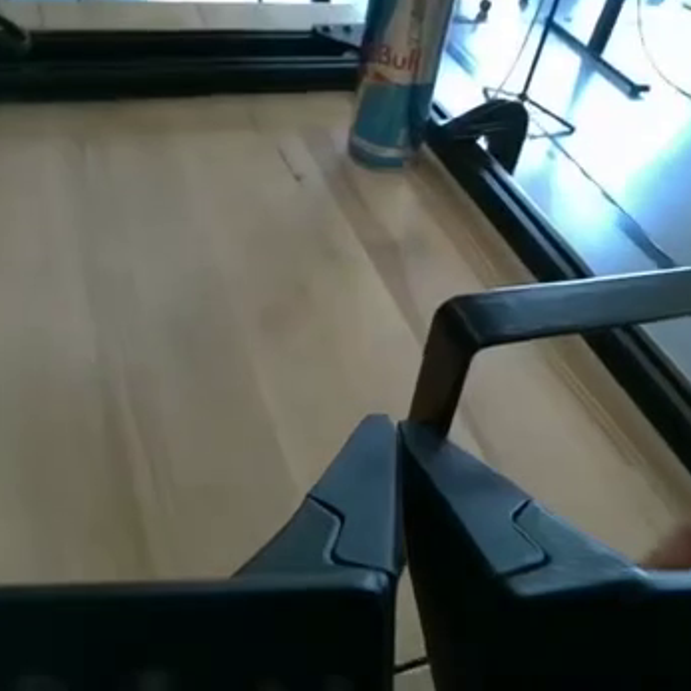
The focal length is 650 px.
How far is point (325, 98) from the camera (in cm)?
49.9
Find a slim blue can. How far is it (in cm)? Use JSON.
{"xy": [397, 64], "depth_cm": 40.5}
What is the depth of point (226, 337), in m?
0.317
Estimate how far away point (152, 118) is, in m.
0.442
